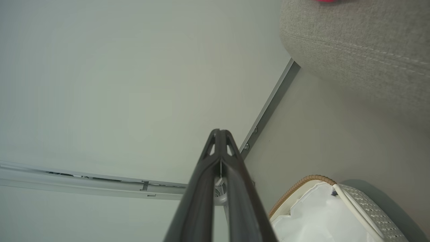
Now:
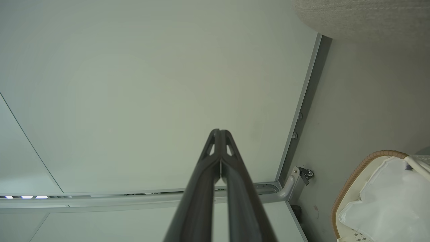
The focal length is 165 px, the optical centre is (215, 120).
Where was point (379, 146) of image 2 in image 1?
[313, 171]
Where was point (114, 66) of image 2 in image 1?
[76, 22]
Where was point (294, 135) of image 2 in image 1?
[246, 146]
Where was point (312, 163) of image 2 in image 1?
[256, 175]
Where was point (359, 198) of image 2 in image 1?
[289, 213]
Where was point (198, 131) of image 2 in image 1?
[155, 121]
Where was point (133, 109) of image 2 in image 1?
[85, 77]
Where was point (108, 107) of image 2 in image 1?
[54, 67]
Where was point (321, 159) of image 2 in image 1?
[265, 172]
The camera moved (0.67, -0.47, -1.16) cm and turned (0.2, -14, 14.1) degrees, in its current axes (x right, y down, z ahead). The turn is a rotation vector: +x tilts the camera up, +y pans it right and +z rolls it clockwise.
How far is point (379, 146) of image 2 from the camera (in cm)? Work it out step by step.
In image 1: (313, 171)
Lens distortion: too large to triangulate
Depth ≈ 43.6 cm
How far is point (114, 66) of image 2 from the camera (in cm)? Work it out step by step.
In image 1: (76, 22)
Lens distortion: too large to triangulate
Depth ≈ 55.6 cm
